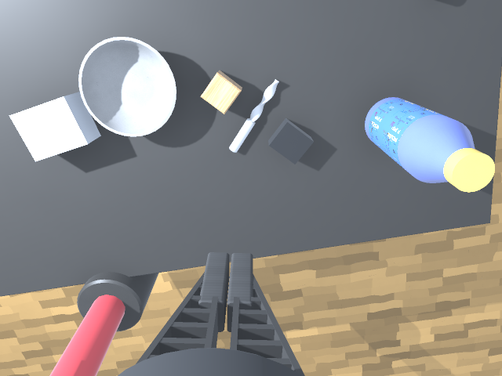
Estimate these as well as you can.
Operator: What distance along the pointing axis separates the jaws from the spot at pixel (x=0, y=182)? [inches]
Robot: 11.4 in.
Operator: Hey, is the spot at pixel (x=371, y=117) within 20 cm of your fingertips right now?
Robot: No.
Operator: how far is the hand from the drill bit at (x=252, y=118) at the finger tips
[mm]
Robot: 284 mm.
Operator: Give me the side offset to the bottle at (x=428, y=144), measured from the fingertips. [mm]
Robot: Right: 150 mm.
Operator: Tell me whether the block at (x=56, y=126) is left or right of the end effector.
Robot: Left.
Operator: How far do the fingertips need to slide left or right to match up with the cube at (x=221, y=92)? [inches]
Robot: Left: 0.9 in.
